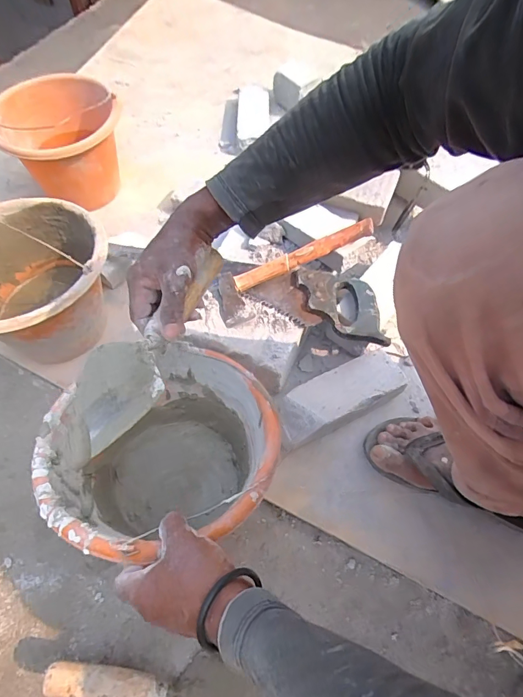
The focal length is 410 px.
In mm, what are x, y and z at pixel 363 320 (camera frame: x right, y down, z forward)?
(150, -37, 607)

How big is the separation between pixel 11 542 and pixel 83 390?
35.0cm

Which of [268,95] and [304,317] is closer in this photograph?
[304,317]

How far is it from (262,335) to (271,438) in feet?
0.785

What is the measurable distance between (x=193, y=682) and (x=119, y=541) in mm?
237

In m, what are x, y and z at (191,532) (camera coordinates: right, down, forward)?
(-0.055, 0.144, 0.305)

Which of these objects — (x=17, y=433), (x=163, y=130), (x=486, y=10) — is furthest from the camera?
(x=163, y=130)

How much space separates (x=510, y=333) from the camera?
22.9cm

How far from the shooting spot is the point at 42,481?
39.5cm

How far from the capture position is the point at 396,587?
497 millimetres

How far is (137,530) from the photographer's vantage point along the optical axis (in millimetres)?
498

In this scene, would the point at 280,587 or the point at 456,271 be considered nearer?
the point at 456,271

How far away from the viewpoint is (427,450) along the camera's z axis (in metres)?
0.546

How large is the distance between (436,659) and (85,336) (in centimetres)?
66.6

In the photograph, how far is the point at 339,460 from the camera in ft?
1.902

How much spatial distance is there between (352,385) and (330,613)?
0.302 m

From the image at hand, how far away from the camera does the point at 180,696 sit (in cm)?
43.9

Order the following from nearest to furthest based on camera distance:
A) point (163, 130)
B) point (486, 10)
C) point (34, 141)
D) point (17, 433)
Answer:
1. point (486, 10)
2. point (17, 433)
3. point (34, 141)
4. point (163, 130)

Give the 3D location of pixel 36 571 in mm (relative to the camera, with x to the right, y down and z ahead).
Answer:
(-306, 304, 523)

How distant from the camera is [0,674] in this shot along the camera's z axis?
46.2cm

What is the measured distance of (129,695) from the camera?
40.4 centimetres

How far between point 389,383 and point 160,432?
34.1cm

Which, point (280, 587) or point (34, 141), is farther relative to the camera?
point (34, 141)
